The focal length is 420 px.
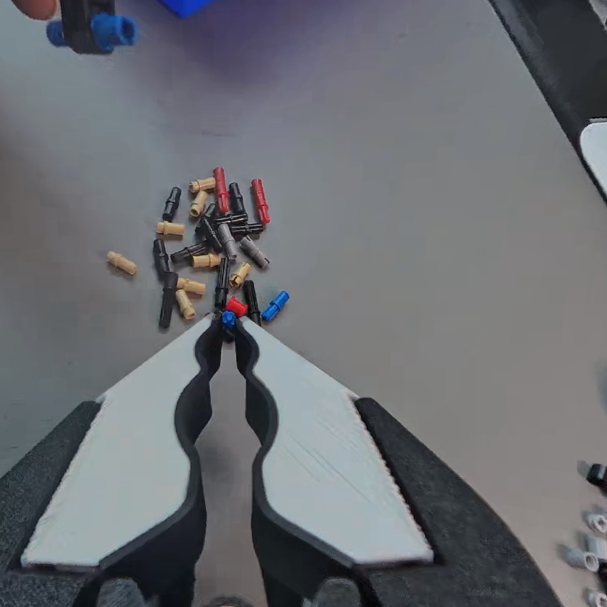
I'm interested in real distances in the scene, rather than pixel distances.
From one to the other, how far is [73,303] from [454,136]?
24.5 cm

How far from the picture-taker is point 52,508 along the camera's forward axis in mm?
60

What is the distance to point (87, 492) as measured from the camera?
0.064 m

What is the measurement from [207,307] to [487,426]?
0.467 feet

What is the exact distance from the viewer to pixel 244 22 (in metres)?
0.265

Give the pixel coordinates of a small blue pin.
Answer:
[228,319]

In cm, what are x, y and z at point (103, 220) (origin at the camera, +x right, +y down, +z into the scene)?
(-8.8, -3.5, 17.6)

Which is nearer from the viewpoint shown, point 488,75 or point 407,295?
point 407,295

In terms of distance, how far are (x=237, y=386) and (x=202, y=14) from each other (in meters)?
0.214

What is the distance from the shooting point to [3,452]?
0.123 meters

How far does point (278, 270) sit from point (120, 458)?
13.7cm

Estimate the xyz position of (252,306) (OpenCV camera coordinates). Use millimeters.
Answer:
(-24, 3, 182)

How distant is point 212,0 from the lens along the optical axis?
0.262 meters

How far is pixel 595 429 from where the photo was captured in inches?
9.22

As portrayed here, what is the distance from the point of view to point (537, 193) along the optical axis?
300mm

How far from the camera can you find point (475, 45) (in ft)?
1.130
